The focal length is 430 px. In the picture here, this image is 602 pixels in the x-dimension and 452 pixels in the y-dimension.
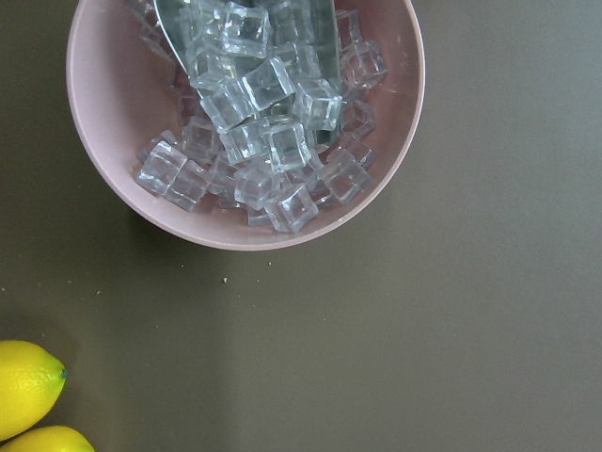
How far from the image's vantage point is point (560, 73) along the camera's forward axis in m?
0.347

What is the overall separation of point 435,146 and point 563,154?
10.5 centimetres

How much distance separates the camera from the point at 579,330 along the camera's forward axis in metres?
0.354

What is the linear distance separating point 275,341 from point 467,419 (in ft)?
0.554

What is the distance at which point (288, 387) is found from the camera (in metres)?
0.348

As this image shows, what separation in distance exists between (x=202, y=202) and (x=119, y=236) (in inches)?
3.50

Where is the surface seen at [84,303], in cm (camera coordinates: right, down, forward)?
(-17.1, 6.2, 34.0)

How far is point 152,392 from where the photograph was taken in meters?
0.344

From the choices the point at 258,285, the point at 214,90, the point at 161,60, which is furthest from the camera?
the point at 258,285

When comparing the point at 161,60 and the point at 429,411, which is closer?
the point at 161,60

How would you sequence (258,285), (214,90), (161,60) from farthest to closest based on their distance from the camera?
(258,285) → (161,60) → (214,90)

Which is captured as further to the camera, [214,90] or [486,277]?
[486,277]

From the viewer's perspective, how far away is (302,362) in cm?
34.7

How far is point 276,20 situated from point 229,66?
38 millimetres

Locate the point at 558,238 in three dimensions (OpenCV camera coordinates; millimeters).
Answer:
(207, 11, 351)

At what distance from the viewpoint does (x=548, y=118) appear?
348 mm

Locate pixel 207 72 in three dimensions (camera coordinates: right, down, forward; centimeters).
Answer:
(-5.5, -8.8, 25.2)

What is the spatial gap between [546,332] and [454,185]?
0.141 m

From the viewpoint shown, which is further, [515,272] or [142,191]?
[515,272]

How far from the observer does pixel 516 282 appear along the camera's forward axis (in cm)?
35.1

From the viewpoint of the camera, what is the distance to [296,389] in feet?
1.141

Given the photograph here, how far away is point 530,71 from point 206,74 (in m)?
0.258

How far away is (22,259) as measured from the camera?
33.7 cm
